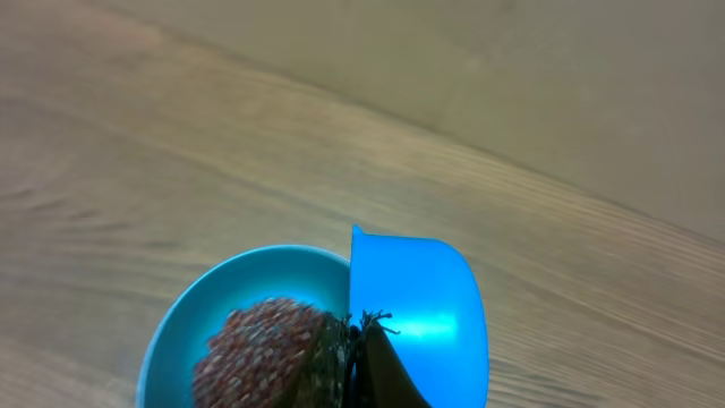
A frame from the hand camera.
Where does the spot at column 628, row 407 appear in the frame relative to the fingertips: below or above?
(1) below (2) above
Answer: 1
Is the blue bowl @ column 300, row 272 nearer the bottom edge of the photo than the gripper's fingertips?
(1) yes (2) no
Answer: 2
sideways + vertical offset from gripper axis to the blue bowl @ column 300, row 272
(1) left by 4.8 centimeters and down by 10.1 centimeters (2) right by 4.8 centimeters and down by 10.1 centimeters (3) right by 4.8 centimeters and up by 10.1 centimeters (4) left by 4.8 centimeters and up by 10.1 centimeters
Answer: 1
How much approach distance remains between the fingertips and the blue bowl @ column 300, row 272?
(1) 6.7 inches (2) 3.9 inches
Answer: 1
